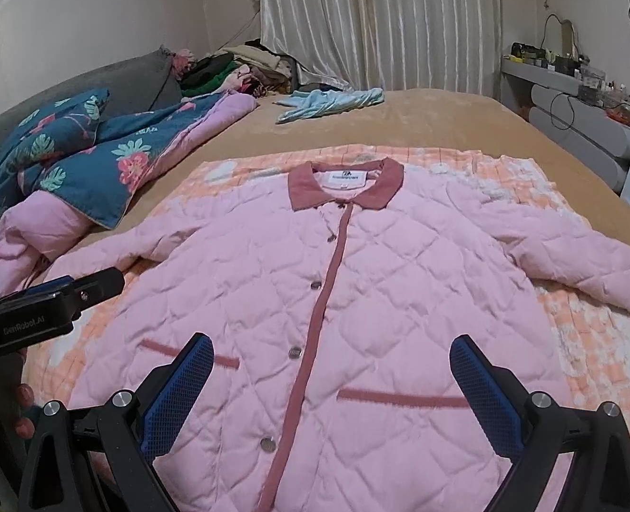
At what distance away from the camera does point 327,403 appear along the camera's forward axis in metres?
0.230

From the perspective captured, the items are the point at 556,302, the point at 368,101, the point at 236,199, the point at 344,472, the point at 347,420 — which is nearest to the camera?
the point at 344,472

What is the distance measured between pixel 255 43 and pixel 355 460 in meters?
3.014

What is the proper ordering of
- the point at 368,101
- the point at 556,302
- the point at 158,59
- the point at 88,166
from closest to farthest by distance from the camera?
the point at 556,302 → the point at 88,166 → the point at 368,101 → the point at 158,59

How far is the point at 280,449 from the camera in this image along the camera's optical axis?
0.201m

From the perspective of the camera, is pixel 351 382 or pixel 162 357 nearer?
pixel 351 382

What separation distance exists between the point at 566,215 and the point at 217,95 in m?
1.618

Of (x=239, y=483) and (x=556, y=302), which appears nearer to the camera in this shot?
(x=239, y=483)

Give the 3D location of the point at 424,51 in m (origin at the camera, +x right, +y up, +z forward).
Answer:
(0.958, 1.862, 2.039)

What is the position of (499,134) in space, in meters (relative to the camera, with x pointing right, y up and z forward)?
(0.612, 0.410, 0.777)

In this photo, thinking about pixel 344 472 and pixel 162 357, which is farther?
pixel 162 357

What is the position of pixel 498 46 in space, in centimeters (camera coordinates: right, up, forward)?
(166.3, 195.6, 177.4)

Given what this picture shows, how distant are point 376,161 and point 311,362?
18.87 inches

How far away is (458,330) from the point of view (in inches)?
10.50

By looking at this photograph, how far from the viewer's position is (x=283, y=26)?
6.853 feet

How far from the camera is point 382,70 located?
226.3 cm

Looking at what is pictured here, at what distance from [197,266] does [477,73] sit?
289.7cm

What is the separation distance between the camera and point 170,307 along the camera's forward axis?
35.7cm

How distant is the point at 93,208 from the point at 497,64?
3.106 meters

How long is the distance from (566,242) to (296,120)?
107.2 cm

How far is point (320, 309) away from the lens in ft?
1.070

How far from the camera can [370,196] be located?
49.9cm

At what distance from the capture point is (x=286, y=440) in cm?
20.6
